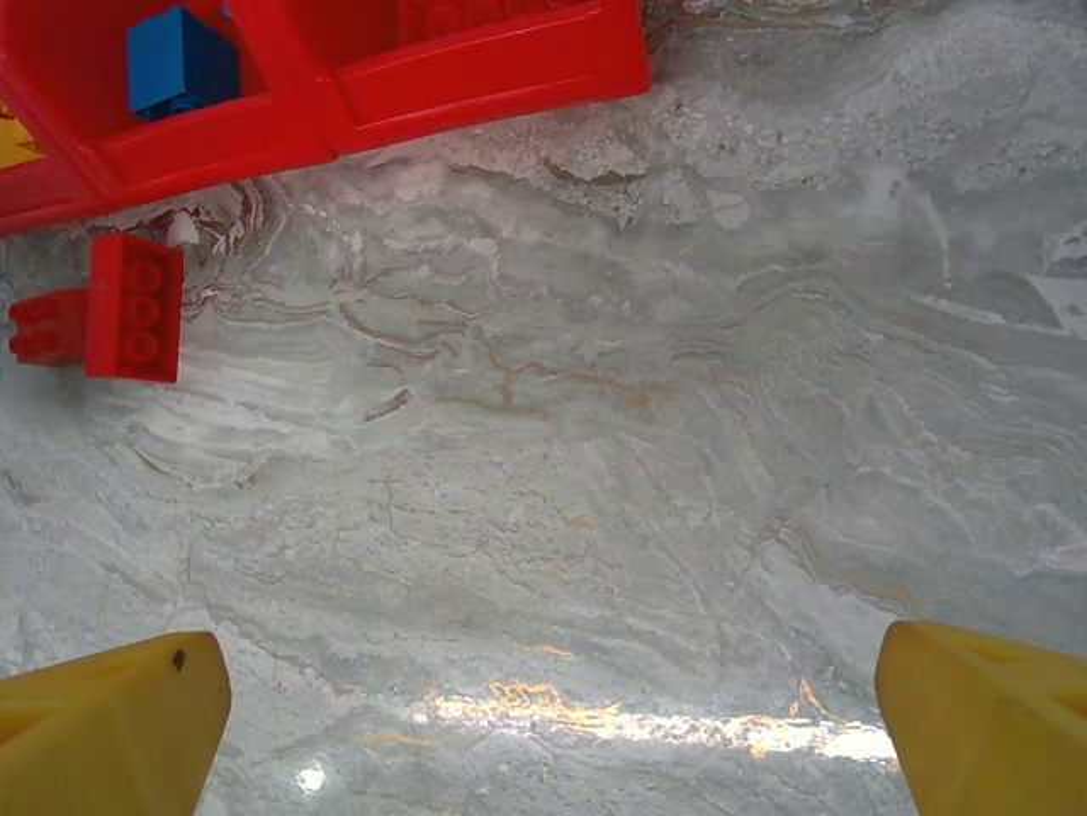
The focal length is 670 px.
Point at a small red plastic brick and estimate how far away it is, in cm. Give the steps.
Pixel: (133, 315)
Edges: (130, 378), (139, 238)
Size in the image = sqrt((139 - 130)**2 + (378 - 238)**2) = 140 px
Physical size ~ 6.3 cm
Depth = focal length * physical size / size in the image = 670 * 6.3 / 140 = 30.1 cm
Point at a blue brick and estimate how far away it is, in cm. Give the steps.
Pixel: (182, 67)
Edges: (129, 73), (231, 46)
Size in the image = sqrt((231 - 129)**2 + (73 - 46)**2) = 106 px
Physical size ~ 4.4 cm
Depth = focal length * physical size / size in the image = 670 * 4.4 / 106 = 27.8 cm
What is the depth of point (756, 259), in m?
0.22
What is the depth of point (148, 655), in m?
0.08
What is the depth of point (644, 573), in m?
0.23
